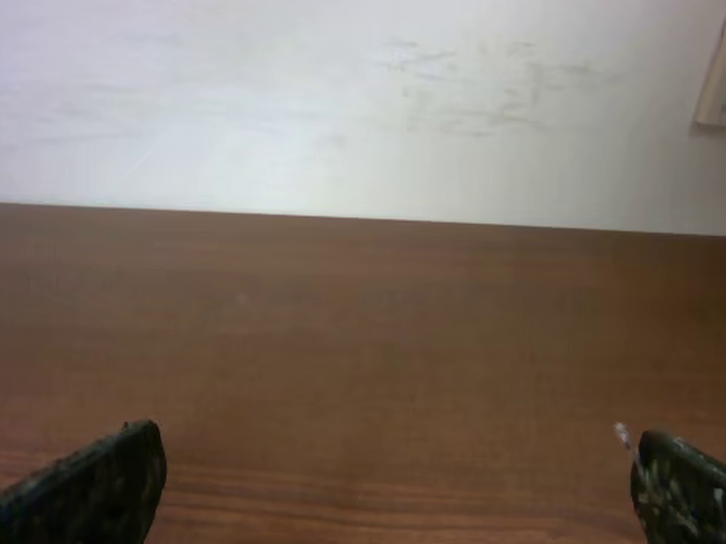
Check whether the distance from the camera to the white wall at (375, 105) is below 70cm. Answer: Yes
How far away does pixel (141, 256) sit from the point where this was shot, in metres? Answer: 0.535m
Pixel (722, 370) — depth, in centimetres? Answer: 36.8cm
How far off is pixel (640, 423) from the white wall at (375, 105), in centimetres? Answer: 42.5cm
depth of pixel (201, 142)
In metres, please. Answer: 0.607m
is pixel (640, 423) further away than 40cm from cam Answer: No
